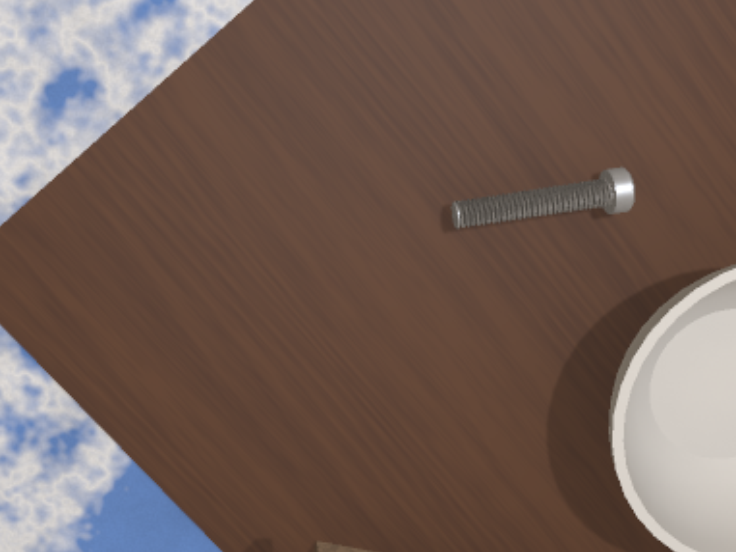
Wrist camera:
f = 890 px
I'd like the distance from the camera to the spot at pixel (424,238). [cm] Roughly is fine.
Around 26 centimeters

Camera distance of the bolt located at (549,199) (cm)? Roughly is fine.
Around 25 centimeters

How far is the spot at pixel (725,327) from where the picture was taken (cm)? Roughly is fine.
Around 27 centimeters

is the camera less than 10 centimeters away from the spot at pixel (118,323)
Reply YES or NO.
NO

